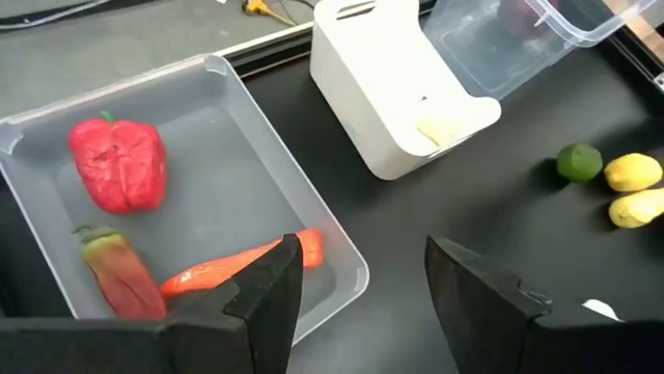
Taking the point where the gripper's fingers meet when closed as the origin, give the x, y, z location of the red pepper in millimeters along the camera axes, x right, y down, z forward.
(-182, -39, 154)
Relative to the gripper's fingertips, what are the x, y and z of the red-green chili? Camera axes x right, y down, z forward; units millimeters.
(-181, 47, 149)
